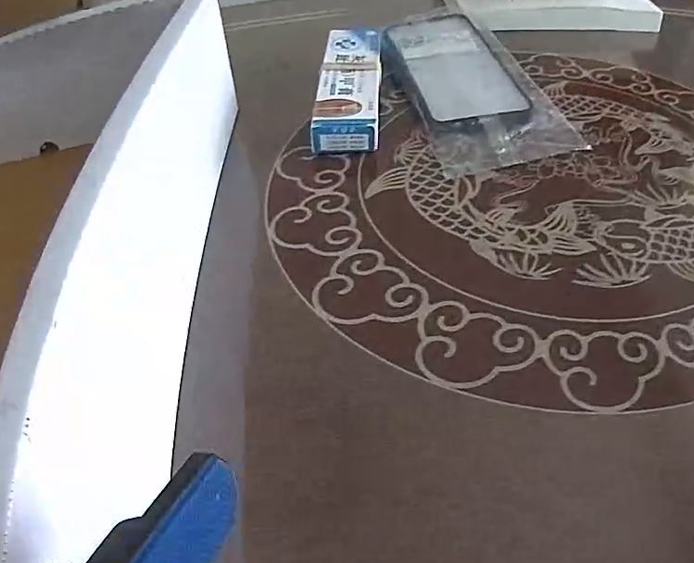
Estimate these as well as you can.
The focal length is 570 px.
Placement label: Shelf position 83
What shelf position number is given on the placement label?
Shelf position 83.
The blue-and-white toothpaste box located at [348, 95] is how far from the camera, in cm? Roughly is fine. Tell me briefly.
36 cm from the camera.
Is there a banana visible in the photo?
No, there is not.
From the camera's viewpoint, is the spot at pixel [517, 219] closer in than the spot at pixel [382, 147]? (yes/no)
yes
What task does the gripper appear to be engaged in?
The gripper appears to be handling or approaching items on a tabletop, although the exact task is unclear.
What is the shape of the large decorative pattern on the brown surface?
The large decorative pattern is circular.
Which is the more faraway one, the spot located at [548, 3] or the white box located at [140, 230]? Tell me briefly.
The spot located at [548, 3] is farther.
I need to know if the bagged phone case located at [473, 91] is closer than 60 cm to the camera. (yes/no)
yes
